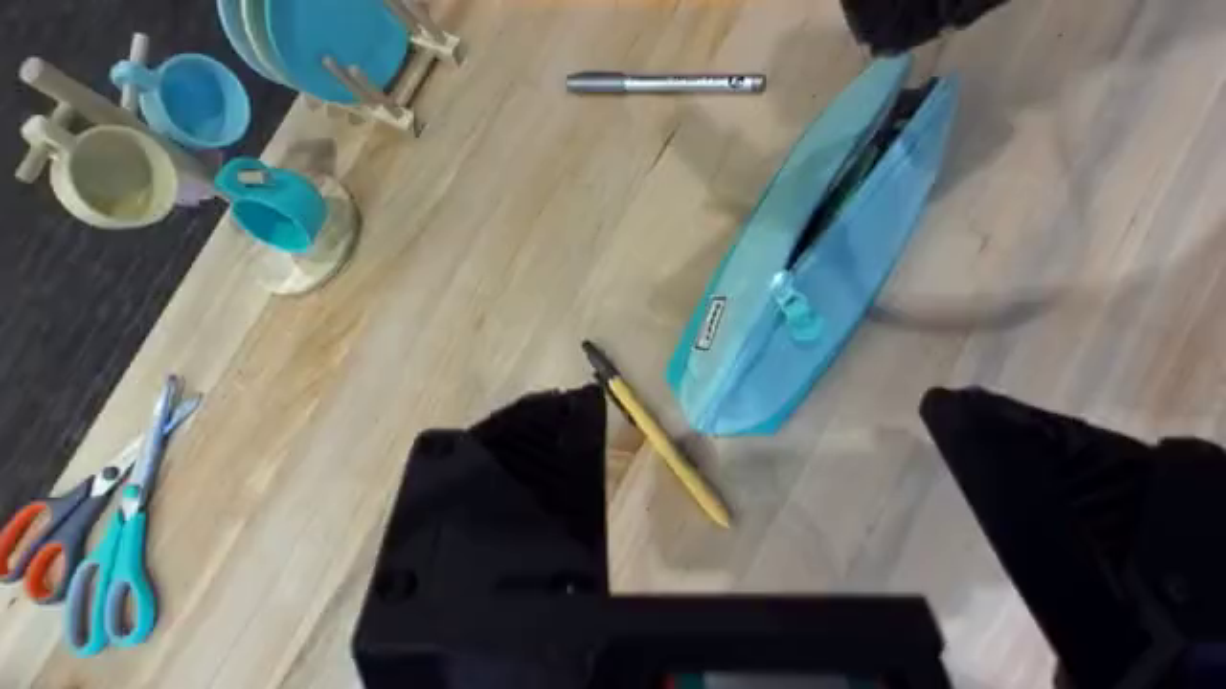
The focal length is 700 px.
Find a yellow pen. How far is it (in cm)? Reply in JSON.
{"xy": [661, 439], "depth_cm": 42.9}
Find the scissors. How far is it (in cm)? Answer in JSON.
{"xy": [108, 548], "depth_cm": 52.3}
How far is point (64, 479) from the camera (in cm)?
56.1
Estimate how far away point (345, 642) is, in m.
0.47
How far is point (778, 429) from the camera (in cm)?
41.7
